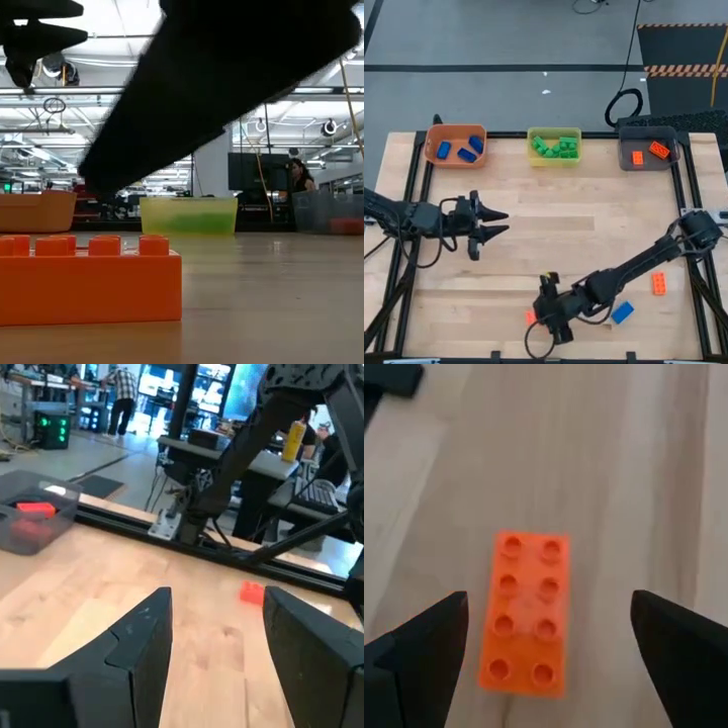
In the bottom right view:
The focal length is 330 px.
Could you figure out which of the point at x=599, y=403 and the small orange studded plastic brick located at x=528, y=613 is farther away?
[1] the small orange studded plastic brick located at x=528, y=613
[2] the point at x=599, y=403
2
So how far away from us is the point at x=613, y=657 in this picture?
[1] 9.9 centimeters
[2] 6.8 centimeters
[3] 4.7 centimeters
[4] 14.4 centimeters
4
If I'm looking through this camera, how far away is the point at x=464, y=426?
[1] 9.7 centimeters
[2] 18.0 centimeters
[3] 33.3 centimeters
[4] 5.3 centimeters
2
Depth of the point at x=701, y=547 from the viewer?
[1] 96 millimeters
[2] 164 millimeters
2
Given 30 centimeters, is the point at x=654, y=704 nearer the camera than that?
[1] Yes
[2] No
1
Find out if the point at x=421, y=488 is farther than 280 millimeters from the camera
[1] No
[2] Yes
1
